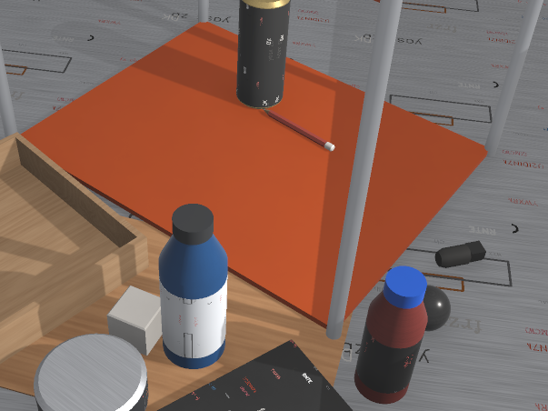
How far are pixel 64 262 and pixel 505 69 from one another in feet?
1.960

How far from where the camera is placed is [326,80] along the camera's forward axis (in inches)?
38.81

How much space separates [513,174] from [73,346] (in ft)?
1.640

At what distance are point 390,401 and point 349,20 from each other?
588mm

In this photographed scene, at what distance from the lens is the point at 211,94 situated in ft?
3.126

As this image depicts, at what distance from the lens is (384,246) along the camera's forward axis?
0.792 m

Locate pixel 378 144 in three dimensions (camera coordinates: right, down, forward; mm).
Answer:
(113, -66, 904)

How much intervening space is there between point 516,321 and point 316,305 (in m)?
0.180

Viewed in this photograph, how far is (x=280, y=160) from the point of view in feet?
2.871

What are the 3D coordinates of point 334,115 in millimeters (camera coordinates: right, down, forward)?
(68, -101, 938)

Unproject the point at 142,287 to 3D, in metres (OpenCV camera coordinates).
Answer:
(-0.118, 0.073, 0.746)

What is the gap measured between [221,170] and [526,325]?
13.12 inches

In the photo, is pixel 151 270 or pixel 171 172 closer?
pixel 151 270

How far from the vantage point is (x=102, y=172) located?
84.5 centimetres

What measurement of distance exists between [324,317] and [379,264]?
0.085 metres

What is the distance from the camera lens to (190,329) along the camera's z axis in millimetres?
650

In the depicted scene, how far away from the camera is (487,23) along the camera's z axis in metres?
1.118

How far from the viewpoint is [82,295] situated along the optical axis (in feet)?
2.337

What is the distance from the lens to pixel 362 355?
0.657 metres
